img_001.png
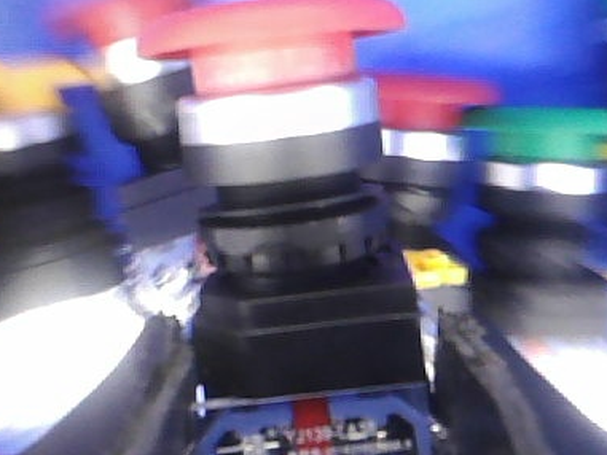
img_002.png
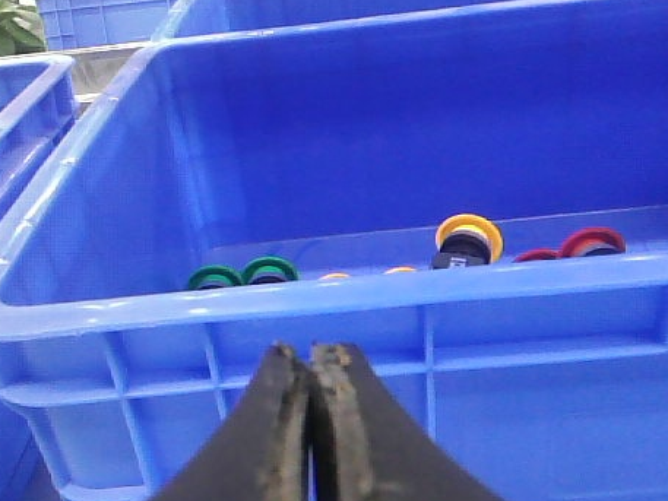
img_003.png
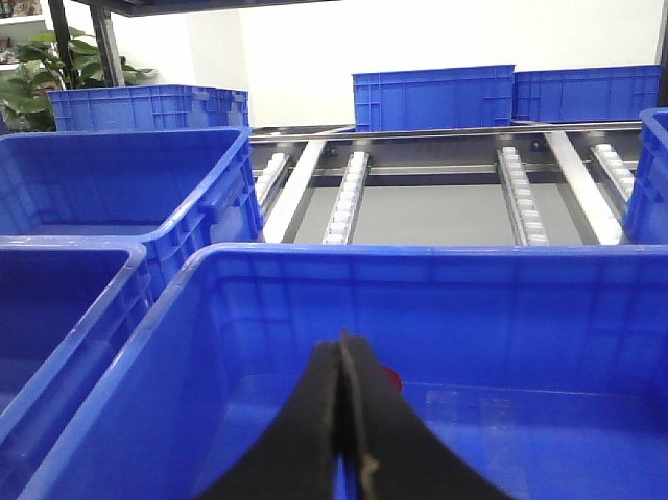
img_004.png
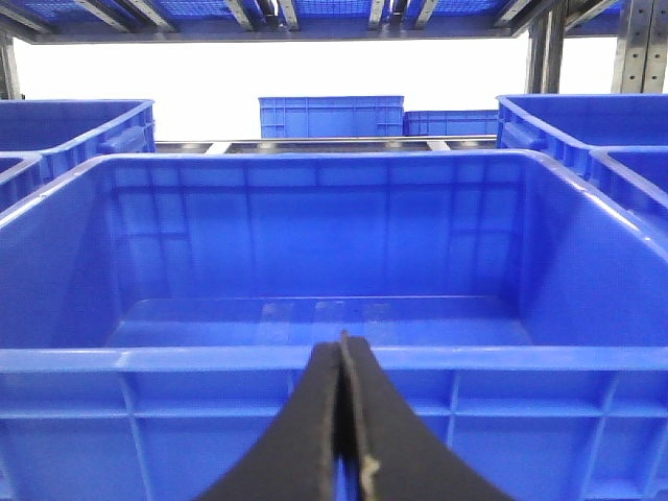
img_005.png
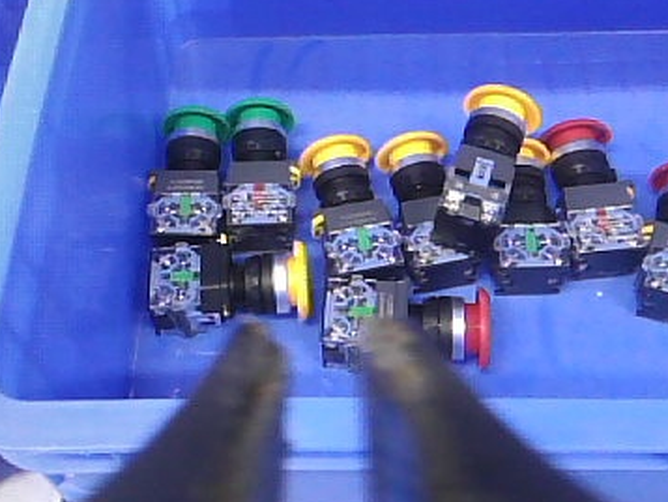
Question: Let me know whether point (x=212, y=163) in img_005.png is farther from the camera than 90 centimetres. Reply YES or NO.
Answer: NO.

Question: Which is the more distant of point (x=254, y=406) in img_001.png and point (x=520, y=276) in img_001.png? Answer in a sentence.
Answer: Of point (x=254, y=406) in img_001.png and point (x=520, y=276) in img_001.png, the one with the larger depth is point (x=520, y=276) in img_001.png.

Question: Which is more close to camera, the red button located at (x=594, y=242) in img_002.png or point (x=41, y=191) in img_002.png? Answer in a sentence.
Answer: Of the two, the red button located at (x=594, y=242) in img_002.png and point (x=41, y=191) in img_002.png, the one nearest the camera is point (x=41, y=191) in img_002.png.

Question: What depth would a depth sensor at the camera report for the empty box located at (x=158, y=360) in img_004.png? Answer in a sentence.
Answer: From where the picture was taken, the empty box located at (x=158, y=360) in img_004.png is about 20.7 centimetres away.

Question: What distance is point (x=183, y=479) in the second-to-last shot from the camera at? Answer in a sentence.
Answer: The distance between the lens and point (x=183, y=479) in the second-to-last shot is 24.1 centimetres.

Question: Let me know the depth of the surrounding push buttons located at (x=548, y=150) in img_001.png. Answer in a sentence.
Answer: The distance from the camera to the surrounding push buttons located at (x=548, y=150) in img_001.png is 16.3 centimetres.

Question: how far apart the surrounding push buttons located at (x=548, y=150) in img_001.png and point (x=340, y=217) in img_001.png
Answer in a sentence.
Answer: The distance of the surrounding push buttons located at (x=548, y=150) in img_001.png from point (x=340, y=217) in img_001.png is about 7.4 centimetres.

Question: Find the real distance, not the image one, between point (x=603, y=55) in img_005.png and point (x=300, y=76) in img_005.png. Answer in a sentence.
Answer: The straight-line distance between point (x=603, y=55) in img_005.png and point (x=300, y=76) in img_005.png is 17.6 centimetres.

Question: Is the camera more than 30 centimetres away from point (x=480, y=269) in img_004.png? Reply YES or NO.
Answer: YES.

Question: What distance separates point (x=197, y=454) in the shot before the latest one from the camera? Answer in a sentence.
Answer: Looking through the camera, point (x=197, y=454) in the shot before the latest one is about 23.4 centimetres away.

